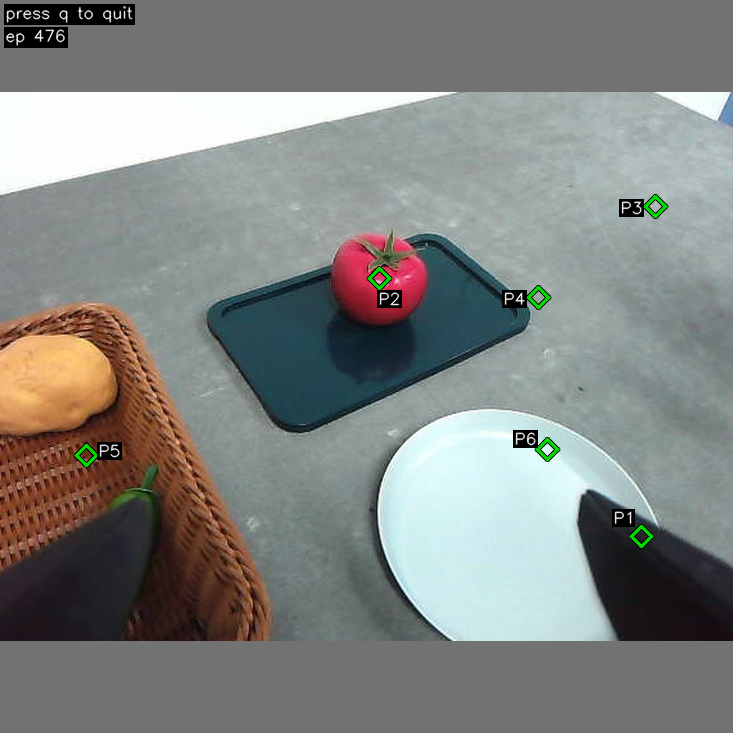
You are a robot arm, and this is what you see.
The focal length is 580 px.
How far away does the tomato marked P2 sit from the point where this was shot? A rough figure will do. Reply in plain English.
Looks like 48 cm.
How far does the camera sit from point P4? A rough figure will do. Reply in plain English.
Around 58 cm.
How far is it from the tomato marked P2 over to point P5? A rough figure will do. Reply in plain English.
Best guess: 25 cm.
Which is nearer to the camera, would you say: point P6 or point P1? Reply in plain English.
It's point P1.
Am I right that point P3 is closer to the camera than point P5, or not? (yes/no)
No.
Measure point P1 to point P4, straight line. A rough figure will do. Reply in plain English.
~50 cm
